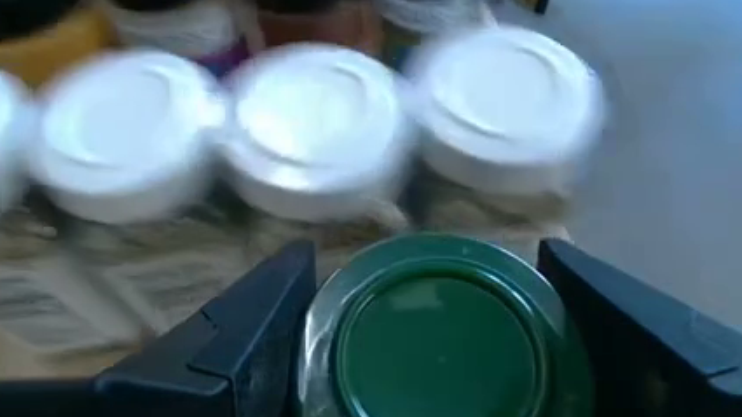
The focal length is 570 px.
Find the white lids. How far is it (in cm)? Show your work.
Location: (315, 112)
Endpoints: (231, 126), (414, 140)
Size in pixels = sqrt((414 - 231)^2 + (140 - 126)^2) = 184 px
True size ≈ 4.2 cm
Depth = focal length * true size / size in pixels = 570 * 4.2 / 184 = 13.0 cm
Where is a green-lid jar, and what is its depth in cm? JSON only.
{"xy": [439, 348], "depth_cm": 8.1}
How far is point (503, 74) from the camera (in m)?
0.14
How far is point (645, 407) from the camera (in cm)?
6.9
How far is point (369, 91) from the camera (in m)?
0.13
